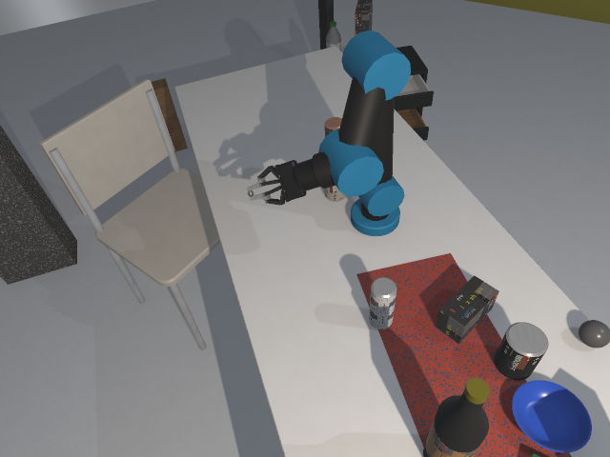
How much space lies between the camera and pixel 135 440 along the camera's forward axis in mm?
1549

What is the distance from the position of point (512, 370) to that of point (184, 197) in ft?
4.009

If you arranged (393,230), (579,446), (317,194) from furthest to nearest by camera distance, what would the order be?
(317,194) > (393,230) > (579,446)

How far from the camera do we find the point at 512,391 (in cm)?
92.9

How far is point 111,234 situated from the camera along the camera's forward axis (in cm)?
158.5

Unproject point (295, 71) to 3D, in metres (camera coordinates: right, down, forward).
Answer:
(-0.038, -0.642, 1.863)

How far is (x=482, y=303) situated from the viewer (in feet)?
3.245

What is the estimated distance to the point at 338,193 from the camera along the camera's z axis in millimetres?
1307

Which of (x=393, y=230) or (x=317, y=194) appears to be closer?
(x=393, y=230)

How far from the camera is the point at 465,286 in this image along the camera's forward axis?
3.350 feet

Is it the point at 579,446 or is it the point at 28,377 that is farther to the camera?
the point at 28,377

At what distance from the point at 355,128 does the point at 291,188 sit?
195mm

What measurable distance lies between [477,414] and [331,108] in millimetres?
1231

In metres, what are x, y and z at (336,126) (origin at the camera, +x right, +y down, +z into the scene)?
(0.080, -0.258, 1.150)

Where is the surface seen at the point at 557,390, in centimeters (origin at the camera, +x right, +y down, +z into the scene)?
(48.6, 31.3, 90.4)

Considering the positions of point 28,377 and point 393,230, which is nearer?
point 393,230

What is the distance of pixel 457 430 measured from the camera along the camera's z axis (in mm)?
688

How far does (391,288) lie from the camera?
0.954m

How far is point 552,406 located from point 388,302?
0.362m

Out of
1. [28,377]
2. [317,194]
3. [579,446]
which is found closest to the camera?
[579,446]

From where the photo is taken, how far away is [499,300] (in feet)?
3.525

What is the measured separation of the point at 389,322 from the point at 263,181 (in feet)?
1.391

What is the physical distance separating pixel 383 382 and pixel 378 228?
40.8 centimetres
